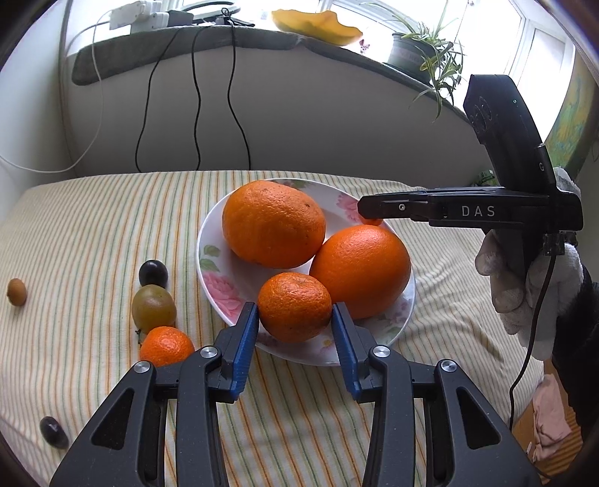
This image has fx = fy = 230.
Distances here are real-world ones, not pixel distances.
**Question:** I'm wondering how far the point at (x=311, y=150) is from the point at (x=312, y=168). Reply in plain English.
**Answer:** roughly 4.7 centimetres

**Question:** How far do you reckon the point at (x=288, y=126) is from the point at (x=458, y=135)? Reply in plain English.
**Answer:** My estimate is 49.5 centimetres.

**Question:** distance camera the point at (x=379, y=248)
Reply in plain English.
**Answer:** Roughly 13.9 centimetres from the viewpoint.

**Question:** What depth would a depth sensor at the camera report for the point at (x=311, y=150)? Reply in plain English.
**Answer:** Depth: 45.3 centimetres.

**Question:** Estimate how far from the lens the point at (x=312, y=168) is. Reply in plain English.
**Answer:** About 49.1 centimetres.

**Question:** camera to the point at (x=376, y=140) distance pls
Reply in plain English.
**Answer:** Roughly 46.0 centimetres from the viewpoint.

**Question:** Which has the larger distance to the camera, the point at (x=273, y=72) or the point at (x=458, y=135)? Reply in plain English.
**Answer:** The point at (x=458, y=135) is further away.

